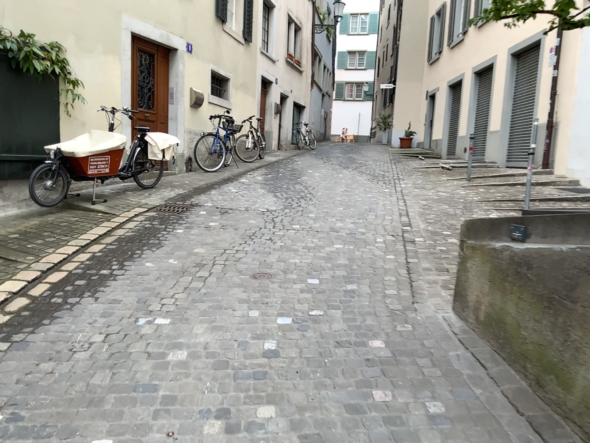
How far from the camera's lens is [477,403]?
7.52 ft

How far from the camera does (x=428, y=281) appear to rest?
3.79 m

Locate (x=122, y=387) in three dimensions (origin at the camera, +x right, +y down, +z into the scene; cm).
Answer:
(-82, 81, 239)

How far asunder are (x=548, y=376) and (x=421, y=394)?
22.9 inches

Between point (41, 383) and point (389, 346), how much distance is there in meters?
1.83

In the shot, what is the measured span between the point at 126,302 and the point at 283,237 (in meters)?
1.94

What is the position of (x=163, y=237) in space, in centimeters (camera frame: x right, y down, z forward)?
(-124, 16, 483)

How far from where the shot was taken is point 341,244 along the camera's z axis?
473 centimetres

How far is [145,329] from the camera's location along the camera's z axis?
297 cm

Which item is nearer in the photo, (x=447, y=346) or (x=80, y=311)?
(x=447, y=346)

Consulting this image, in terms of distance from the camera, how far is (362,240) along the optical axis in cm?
492

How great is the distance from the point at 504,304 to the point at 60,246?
12.1 feet

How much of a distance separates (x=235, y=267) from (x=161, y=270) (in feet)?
1.94

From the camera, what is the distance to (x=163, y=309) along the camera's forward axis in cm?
326

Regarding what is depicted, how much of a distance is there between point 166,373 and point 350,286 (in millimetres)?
1608

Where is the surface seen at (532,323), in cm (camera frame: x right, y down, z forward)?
(119, 50, 242)

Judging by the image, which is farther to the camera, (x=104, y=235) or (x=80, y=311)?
(x=104, y=235)

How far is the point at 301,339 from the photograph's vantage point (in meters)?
2.87

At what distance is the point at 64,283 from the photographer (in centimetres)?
364

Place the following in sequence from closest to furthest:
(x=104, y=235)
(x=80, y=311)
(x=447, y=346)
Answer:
(x=447, y=346) → (x=80, y=311) → (x=104, y=235)

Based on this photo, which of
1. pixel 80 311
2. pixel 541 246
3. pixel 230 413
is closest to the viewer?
pixel 230 413

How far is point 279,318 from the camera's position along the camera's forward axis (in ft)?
10.3

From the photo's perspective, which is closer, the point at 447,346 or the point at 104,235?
the point at 447,346
